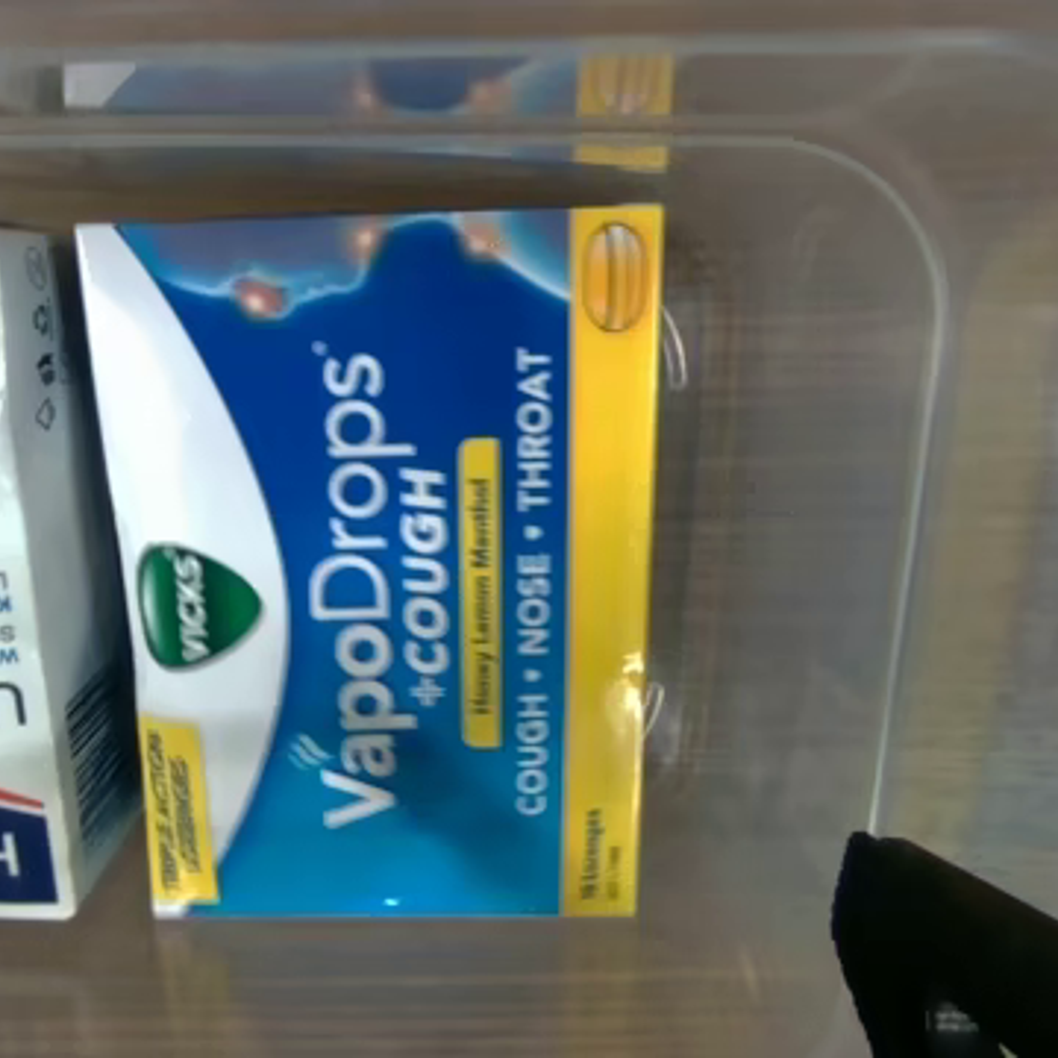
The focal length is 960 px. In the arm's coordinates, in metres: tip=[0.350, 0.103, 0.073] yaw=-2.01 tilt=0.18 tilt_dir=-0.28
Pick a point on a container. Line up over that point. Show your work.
Container: at (988, 189)
Where the gripper would land: (419, 670)
Error right in the picture: about 0.092 m
Error up in the picture: about 0.072 m
Picture right, in the arm's axes = (cos(yaw), sin(yaw)) = (cos(-2.01), sin(-2.01)) = (-0.425, -0.905)
Picture up, in the arm's axes = (-sin(yaw), cos(yaw)) = (0.905, -0.425)
Move = error right * picture right + error up * picture up = 0.092 * (-0.425, -0.905) + 0.072 * (0.905, -0.425) = (0.026, -0.114) m
New position = tip + move = (0.350, 0.103) + (0.026, -0.114) = (0.376, -0.011) m
Length of the move = sqrt(0.026^2 + (-0.114)^2) = 0.117 m
Already lined up (within 0.02 m)? 0.117 >= 0.02, so no
